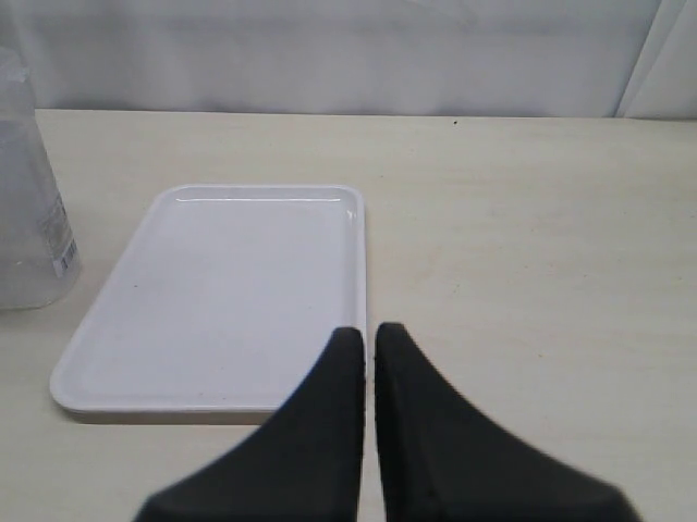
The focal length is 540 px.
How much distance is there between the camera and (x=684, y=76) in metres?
0.62

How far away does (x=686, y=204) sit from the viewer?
1.659ft

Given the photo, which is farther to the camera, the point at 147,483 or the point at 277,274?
the point at 277,274

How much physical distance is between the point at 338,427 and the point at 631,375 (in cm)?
32.6

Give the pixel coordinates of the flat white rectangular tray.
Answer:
[218,283]

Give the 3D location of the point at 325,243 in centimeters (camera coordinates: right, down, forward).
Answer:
(-1.8, 0.3, 44.3)

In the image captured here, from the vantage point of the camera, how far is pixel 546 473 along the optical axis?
6.0 cm

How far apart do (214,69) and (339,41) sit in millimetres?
148

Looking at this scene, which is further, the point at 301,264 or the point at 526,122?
the point at 526,122

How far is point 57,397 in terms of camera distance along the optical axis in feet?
1.01

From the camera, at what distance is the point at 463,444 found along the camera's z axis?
6.8cm

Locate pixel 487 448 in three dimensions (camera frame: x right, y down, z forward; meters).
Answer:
(0.017, 0.026, 0.067)

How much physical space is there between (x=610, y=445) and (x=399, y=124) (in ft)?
1.42

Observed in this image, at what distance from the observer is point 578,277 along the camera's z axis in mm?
415

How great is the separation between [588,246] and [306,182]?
0.851 feet

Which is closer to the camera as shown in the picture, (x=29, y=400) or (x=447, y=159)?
(x=29, y=400)

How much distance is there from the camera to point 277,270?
41.4cm

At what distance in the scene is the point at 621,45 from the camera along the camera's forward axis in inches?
23.82
